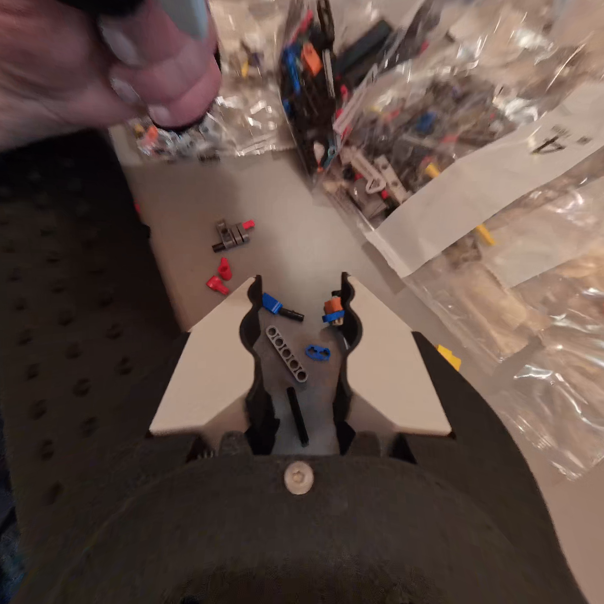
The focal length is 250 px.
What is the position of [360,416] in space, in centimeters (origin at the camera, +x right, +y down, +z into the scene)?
(1.6, 3.2, 7.0)

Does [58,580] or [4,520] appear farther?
[4,520]

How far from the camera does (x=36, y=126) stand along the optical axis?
0.502 ft

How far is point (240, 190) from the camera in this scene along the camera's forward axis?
0.648 ft

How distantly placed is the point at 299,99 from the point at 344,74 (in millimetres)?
33

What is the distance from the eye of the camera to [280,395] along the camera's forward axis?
0.154 meters

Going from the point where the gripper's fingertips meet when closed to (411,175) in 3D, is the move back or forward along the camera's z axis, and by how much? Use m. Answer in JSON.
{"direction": "forward", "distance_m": 0.029}

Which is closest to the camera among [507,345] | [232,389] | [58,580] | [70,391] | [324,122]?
[58,580]

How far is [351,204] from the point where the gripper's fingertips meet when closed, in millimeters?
79

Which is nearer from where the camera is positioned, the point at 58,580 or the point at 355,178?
the point at 58,580

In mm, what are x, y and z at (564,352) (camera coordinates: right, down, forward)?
(159, 31, 153)

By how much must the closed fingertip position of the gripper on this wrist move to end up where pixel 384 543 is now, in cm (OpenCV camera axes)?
(1.3, 5.4, -11.1)

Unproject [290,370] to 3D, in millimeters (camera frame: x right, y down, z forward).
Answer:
(-7, 41, 151)

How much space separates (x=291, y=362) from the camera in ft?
0.518

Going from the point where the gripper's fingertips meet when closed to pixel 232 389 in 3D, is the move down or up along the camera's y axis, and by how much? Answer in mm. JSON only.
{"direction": "down", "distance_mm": 39}

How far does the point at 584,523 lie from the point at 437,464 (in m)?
0.162

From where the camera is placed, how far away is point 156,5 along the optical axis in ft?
0.310

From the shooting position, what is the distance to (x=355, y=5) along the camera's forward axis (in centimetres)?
14.8

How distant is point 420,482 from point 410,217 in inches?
6.14

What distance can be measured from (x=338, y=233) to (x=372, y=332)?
0.111 meters

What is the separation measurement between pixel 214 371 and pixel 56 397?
12.2cm

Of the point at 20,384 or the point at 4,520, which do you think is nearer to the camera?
the point at 20,384

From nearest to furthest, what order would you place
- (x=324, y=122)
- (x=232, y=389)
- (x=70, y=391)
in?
(x=232, y=389) < (x=70, y=391) < (x=324, y=122)

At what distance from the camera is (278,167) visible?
8.01 inches

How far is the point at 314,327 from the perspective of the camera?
0.165m

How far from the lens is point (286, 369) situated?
0.158 meters

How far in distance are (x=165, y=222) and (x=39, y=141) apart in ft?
0.357
